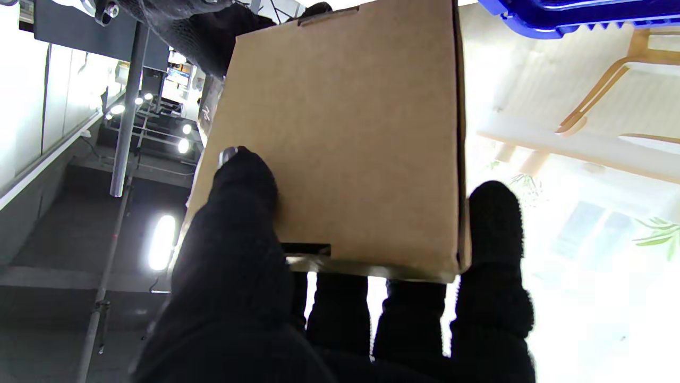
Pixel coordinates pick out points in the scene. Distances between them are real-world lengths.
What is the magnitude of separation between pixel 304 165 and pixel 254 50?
3.02 inches

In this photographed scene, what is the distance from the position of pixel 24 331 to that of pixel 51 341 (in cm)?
24.2

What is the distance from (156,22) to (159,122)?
512.8 centimetres

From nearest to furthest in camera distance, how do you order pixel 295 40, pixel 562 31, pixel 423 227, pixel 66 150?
pixel 423 227
pixel 295 40
pixel 562 31
pixel 66 150

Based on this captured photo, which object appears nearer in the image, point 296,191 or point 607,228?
point 296,191

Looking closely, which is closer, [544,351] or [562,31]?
[562,31]

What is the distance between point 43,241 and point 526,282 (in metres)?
4.47

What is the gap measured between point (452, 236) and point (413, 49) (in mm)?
70

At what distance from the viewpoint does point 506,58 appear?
1.944 feet

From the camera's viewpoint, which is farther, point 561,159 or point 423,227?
point 561,159

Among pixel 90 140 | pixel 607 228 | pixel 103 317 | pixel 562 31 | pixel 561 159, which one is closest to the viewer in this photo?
pixel 562 31

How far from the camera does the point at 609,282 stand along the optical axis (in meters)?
0.42

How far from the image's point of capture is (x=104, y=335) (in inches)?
109.09

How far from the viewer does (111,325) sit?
289.1 centimetres

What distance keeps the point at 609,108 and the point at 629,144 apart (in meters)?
0.07

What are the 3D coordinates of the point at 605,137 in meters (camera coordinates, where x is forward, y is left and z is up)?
(0.481, -0.456, 0.111)

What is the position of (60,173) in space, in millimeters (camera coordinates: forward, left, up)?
(3735, 3566, 389)

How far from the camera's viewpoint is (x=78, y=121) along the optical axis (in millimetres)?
4002

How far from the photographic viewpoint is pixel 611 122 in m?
0.48

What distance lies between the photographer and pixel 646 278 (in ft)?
1.29

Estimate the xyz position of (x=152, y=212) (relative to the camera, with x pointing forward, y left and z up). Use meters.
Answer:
(3.948, 2.473, -0.123)

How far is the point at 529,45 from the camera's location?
57.0 cm

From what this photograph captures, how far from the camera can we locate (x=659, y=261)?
0.39 metres
